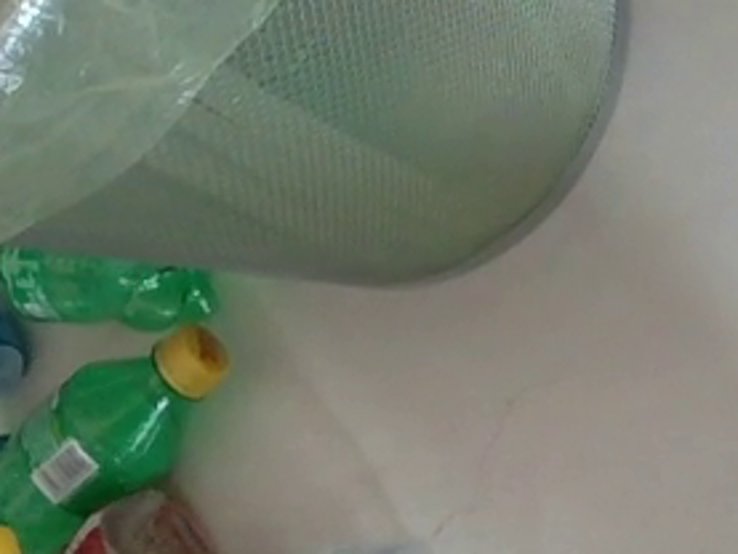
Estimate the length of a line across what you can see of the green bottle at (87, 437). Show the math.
True size ≈ 5.4 cm
Edges: (52, 397), (134, 489)
Apparent size = √((134 - 52)² + (489 - 397)²) = 123 px
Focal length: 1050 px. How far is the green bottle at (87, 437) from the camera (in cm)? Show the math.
Distance from the camera = focal length · true size / apparent size = 1050 · 5.4 / 123 = 46.1 cm
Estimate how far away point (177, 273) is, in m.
0.47
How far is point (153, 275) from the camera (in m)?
0.47
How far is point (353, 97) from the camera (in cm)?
28.5
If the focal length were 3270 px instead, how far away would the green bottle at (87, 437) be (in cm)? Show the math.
Distance from the camera = focal length · true size / apparent size = 3270 · 5.4 / 123 = 143.6 cm
